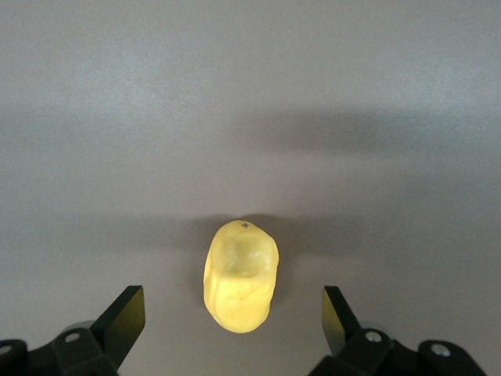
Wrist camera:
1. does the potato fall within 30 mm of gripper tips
no
